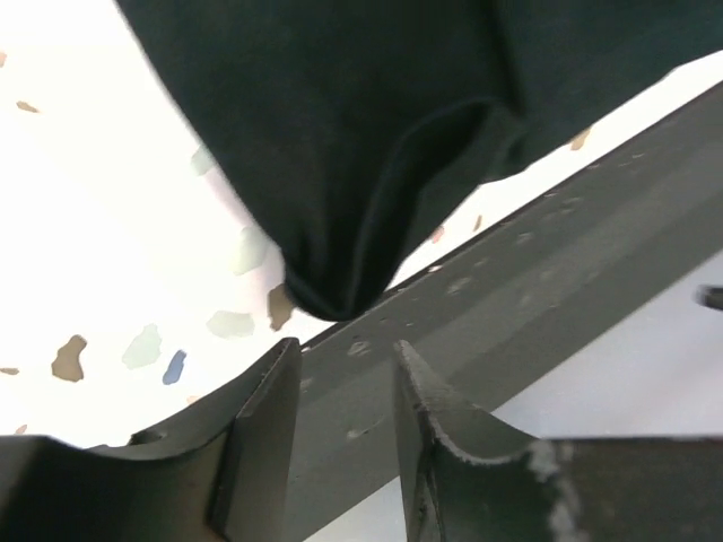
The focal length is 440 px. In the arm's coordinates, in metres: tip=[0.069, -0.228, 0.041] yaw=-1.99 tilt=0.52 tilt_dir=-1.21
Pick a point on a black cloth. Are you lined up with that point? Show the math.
Black cloth: pixel (353, 117)
Where the gripper would land: (327, 318)
Gap right in the image ≈ 0.015 m
Gap up in the image ≈ 0.069 m
Image right, in the arm's axes = (cos(yaw), sin(yaw)) = (cos(-1.99), sin(-1.99)) = (-0.407, -0.913)
Image up, in the arm's axes = (-sin(yaw), cos(yaw)) = (0.913, -0.407)
Move = gap right × image right + gap up × image up = 0.015 × (-0.407, -0.913) + 0.069 × (0.913, -0.407) = (0.057, -0.042) m
Goal = tip + move = (0.069, -0.228) + (0.057, -0.042) = (0.126, -0.270) m
Length of the move = √(0.057² + (-0.042)²) = 0.071 m
Lined up (within 0.02 m)? 0.071 ≥ 0.02, so no
